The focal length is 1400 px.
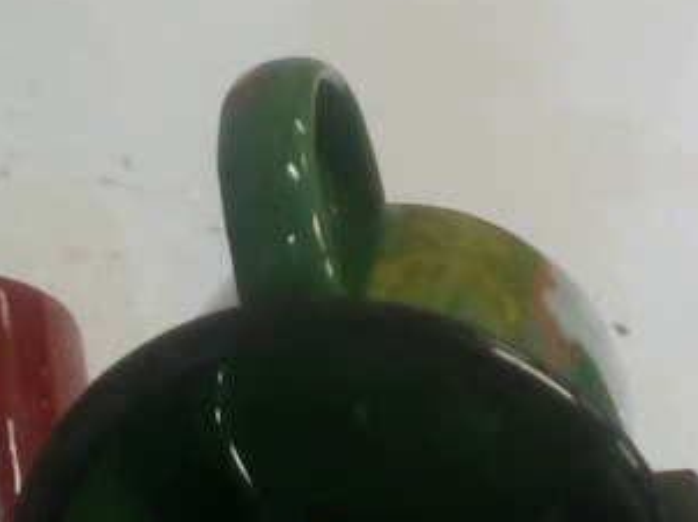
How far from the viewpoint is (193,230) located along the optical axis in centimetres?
54.1

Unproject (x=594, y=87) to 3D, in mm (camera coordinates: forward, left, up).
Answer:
(590, -103, 73)

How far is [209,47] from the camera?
0.581 meters

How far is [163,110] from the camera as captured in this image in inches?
22.26

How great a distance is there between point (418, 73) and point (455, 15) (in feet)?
0.114

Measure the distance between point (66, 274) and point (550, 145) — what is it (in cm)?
20.1

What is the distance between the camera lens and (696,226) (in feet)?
1.846

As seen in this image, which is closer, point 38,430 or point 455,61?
point 38,430

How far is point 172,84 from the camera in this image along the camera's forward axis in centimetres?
57.1

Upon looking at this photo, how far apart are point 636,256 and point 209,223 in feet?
0.553

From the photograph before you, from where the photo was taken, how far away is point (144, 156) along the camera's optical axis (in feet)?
1.819

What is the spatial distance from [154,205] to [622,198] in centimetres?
18.7

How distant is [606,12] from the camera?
1.997ft

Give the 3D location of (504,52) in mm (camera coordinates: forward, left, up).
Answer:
(594, -66, 88)

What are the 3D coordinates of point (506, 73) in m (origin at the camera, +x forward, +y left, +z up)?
(0.589, -0.066, 0.079)

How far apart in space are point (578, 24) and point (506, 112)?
0.057m

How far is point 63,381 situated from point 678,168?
287mm

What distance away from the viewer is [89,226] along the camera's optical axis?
1.765 feet

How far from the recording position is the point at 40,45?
57.4 cm
